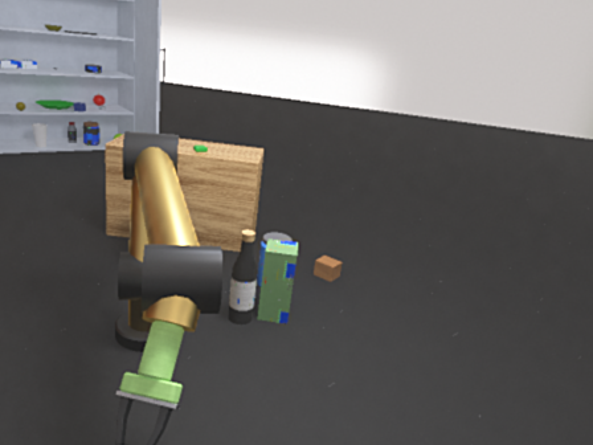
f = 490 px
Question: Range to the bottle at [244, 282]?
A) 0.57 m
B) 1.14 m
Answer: B

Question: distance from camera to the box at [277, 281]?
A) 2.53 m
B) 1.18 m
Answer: B

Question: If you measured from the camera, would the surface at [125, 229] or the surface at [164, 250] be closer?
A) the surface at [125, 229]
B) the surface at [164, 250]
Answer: B

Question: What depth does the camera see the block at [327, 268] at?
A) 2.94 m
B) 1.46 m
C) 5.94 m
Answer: B

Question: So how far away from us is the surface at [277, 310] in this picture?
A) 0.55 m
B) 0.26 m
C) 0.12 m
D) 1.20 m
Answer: D

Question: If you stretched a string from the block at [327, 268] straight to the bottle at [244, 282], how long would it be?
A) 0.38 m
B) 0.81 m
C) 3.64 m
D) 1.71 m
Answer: A

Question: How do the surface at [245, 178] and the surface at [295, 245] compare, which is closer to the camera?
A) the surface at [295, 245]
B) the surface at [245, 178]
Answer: A

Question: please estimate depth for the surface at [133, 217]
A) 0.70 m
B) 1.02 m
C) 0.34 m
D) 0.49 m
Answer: B

